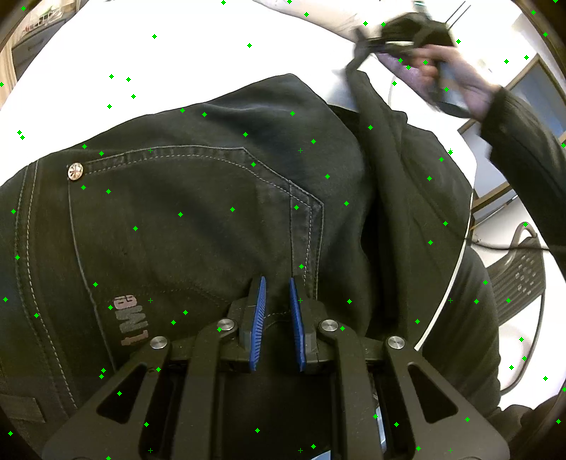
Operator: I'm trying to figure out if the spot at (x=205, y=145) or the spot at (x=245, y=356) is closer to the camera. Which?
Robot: The spot at (x=245, y=356)
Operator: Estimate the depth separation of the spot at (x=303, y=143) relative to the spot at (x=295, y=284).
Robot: 3.9 cm
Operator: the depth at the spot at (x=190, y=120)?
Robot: 13.1 cm
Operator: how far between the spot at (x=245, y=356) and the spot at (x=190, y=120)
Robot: 14.8 cm
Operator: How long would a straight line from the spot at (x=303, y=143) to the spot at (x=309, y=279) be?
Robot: 9.4 cm
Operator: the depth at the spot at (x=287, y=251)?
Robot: 12.5 cm
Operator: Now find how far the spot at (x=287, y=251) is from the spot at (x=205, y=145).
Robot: 8.4 cm
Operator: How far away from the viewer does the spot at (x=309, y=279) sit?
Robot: 12.6 cm
